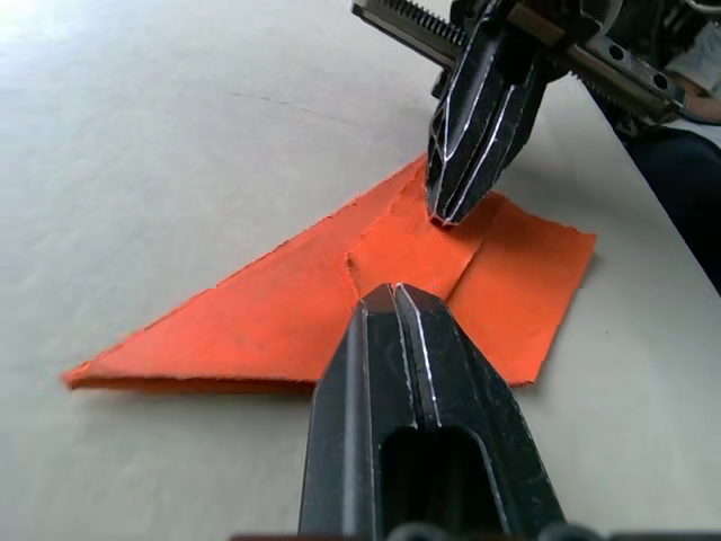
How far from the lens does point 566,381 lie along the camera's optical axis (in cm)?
12.2

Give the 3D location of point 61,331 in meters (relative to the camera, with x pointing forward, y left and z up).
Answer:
(0.095, 0.065, -0.014)

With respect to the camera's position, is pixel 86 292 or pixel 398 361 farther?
pixel 86 292

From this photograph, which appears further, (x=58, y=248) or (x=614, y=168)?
(x=614, y=168)

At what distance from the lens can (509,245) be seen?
5.76 inches

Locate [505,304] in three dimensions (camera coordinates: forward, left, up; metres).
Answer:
(0.127, -0.041, -0.010)

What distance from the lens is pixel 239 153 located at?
0.505ft

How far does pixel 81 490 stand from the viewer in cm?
7.6

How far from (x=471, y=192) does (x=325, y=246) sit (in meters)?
0.05

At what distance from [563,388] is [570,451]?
0.02m

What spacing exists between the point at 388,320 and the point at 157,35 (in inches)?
7.68

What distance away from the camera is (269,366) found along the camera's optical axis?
9.0 cm

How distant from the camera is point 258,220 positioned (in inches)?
5.21

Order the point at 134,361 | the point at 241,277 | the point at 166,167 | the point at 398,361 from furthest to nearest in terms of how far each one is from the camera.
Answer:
1. the point at 166,167
2. the point at 241,277
3. the point at 134,361
4. the point at 398,361

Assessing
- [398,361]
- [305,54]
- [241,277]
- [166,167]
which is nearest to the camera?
[398,361]

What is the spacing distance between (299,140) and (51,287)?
97 millimetres

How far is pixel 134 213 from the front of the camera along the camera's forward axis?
4.95 inches

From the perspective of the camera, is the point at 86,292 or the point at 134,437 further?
the point at 86,292

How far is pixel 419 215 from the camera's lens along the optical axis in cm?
14.7

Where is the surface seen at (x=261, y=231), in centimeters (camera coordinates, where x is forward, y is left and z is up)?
(12.9, 2.9, 1.1)

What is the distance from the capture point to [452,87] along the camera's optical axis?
0.15 meters

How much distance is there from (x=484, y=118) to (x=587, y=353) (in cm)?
8.0
